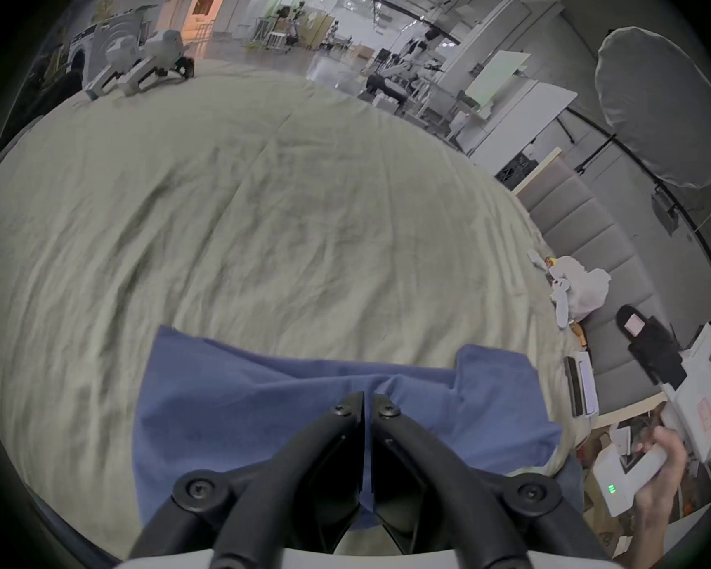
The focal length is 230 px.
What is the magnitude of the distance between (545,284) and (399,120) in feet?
2.474

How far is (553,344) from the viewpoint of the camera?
404mm

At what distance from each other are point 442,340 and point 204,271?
9.98 inches

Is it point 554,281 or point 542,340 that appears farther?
point 554,281

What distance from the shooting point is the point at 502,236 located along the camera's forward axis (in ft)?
1.744

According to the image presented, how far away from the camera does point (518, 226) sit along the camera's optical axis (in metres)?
0.673

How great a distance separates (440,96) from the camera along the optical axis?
3.360 metres

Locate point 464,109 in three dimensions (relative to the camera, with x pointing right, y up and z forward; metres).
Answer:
(1.668, 2.823, 2.774)

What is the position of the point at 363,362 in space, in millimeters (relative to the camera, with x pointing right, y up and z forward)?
(6, -68, 197)

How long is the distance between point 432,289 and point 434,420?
0.161 metres

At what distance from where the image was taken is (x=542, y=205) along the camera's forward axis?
82.7 cm

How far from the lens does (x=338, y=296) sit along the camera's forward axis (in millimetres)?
221

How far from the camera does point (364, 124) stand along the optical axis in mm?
533

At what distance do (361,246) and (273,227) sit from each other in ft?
0.337

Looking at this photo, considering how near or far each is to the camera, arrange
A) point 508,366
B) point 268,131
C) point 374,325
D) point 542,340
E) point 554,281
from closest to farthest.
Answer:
point 374,325, point 508,366, point 268,131, point 542,340, point 554,281

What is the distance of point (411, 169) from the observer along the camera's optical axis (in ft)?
1.565

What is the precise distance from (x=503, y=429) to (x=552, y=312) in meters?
0.485

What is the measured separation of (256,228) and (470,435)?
308 mm

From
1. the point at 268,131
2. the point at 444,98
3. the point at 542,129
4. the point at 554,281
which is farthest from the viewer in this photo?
the point at 444,98

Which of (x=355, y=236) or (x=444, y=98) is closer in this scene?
(x=355, y=236)

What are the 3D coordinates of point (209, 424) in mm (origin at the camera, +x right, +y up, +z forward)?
(-101, -93, 120)

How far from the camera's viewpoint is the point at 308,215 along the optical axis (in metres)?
0.261

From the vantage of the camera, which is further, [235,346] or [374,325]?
[374,325]
